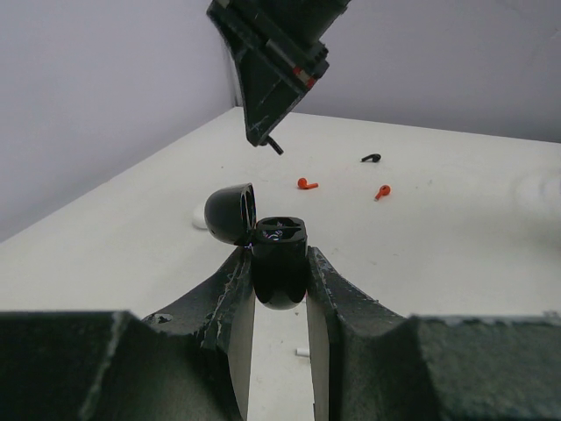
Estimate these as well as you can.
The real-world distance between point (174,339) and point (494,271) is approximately 42 centimeters.
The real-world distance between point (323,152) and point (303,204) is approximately 17 centimeters.
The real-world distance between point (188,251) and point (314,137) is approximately 37 centimeters.
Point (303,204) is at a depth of 51 centimeters.
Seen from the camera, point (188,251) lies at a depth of 46 centimeters.
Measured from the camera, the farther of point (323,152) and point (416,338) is point (323,152).
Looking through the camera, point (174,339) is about 4 centimeters away.
